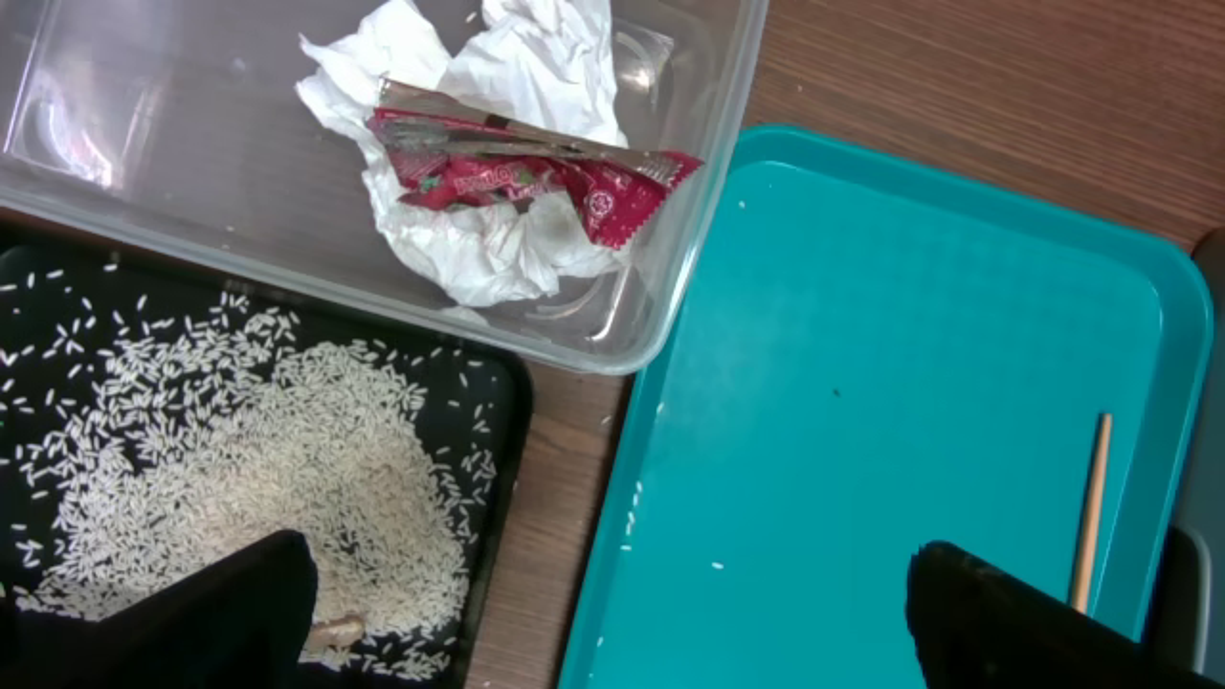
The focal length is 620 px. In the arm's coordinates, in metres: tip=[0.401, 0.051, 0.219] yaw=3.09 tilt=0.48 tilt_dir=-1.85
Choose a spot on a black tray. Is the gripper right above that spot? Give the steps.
Black tray: at (180, 286)
Where the gripper would land: (560, 418)
Gap right in the image ≈ -0.182 m
Gap up in the image ≈ 0.065 m
Image right, in the arm's axes = (cos(yaw), sin(yaw)) = (cos(3.09), sin(3.09)) = (-0.999, 0.052)
Image up, in the arm's axes = (-sin(yaw), cos(yaw)) = (-0.052, -0.999)
Move = gap right × image right + gap up × image up = -0.182 × (-0.999, 0.052) + 0.065 × (-0.052, -0.999) = (0.178, -0.074) m
New position = tip + move = (0.401, 0.051) + (0.178, -0.074) = (0.579, -0.023) m
Distance to move = √(0.178² + (-0.074)²) = 0.193 m
Lined up (within 0.02 m)? 0.193 ≥ 0.02, so no
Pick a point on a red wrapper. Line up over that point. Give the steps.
Red wrapper: at (469, 163)
Where the gripper would land: (560, 418)
Gap right in the image ≈ -0.040 m
Gap up in the image ≈ 0.111 m
Image right, in the arm's axes = (cos(yaw), sin(yaw)) = (cos(3.09), sin(3.09)) = (-0.999, 0.052)
Image up, in the arm's axes = (-sin(yaw), cos(yaw)) = (-0.052, -0.999)
Move = gap right × image right + gap up × image up = -0.040 × (-0.999, 0.052) + 0.111 × (-0.052, -0.999) = (0.034, -0.113) m
New position = tip + move = (0.401, 0.051) + (0.034, -0.113) = (0.435, -0.062) m
Distance to move = √(0.034² + (-0.113)²) = 0.118 m
Lined up already (within 0.02 m)? 0.118 ≥ 0.02, so no
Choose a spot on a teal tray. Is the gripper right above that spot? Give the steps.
Teal tray: at (925, 318)
Where the gripper would land: (560, 418)
Gap right in the image ≈ 0.197 m
Gap up in the image ≈ 0.053 m
Image right, in the arm's axes = (cos(yaw), sin(yaw)) = (cos(3.09), sin(3.09)) = (-0.999, 0.052)
Image up, in the arm's axes = (-sin(yaw), cos(yaw)) = (-0.052, -0.999)
Move = gap right × image right + gap up × image up = 0.197 × (-0.999, 0.052) + 0.053 × (-0.052, -0.999) = (-0.200, -0.043) m
New position = tip + move = (0.401, 0.051) + (-0.200, -0.043) = (0.201, 0.008) m
Distance to move = √((-0.200)² + (-0.043)²) = 0.205 m
Lined up (within 0.02 m)? 0.205 ≥ 0.02, so no
